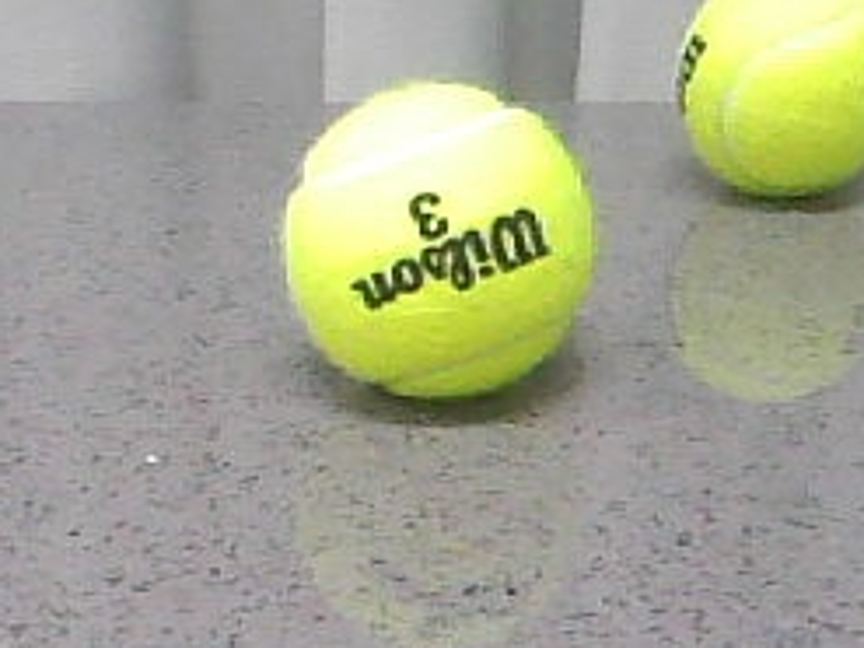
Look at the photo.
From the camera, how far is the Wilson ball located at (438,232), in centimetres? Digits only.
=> 35.8
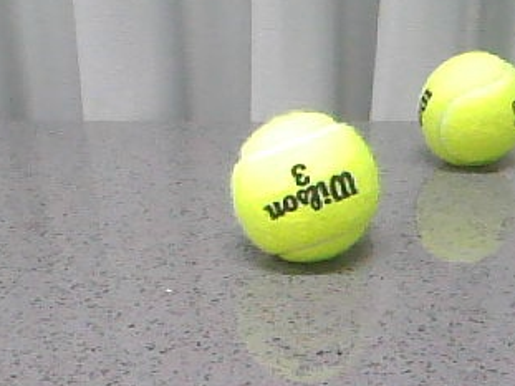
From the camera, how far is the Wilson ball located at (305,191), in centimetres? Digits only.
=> 35.7
